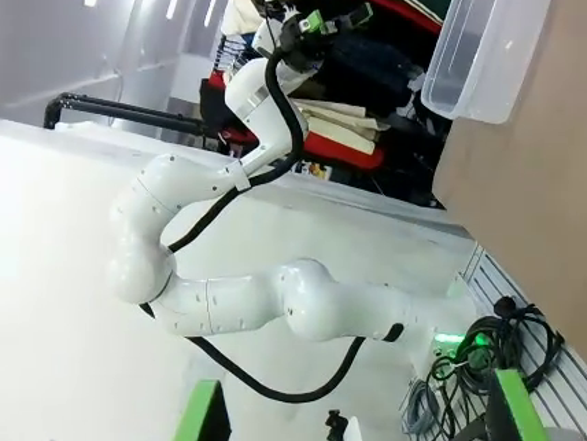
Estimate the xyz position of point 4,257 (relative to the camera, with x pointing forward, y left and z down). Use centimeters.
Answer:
(204.7, 135.5, 15.3)

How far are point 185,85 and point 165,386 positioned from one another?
5037mm

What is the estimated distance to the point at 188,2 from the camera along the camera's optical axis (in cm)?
595.2

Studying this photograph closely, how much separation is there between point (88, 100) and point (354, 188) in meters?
1.344

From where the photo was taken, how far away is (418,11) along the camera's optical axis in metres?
1.730

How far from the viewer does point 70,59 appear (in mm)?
2996

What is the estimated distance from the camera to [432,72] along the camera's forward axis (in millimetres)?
869

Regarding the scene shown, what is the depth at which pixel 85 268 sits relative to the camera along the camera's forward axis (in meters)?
2.067

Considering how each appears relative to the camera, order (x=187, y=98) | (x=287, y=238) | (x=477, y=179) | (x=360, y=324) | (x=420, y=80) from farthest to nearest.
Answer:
(x=187, y=98) > (x=287, y=238) > (x=420, y=80) > (x=360, y=324) > (x=477, y=179)

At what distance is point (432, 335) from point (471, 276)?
0.603ft

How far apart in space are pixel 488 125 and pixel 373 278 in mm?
1353

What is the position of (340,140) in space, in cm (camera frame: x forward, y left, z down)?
(207.5, -19.6, -33.7)

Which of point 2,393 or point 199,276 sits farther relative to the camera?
point 2,393

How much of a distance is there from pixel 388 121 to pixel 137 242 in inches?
58.60

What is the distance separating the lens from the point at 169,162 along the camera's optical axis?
2.748ft

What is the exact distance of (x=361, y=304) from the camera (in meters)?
0.918

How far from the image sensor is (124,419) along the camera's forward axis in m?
2.370

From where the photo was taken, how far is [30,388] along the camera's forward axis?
7.561 ft

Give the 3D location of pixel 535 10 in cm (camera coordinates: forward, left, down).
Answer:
(66.7, -37.0, -33.8)

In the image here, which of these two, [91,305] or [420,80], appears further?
[91,305]

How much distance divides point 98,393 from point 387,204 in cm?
173.4

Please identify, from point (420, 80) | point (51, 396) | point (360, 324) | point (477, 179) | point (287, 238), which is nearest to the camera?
point (477, 179)
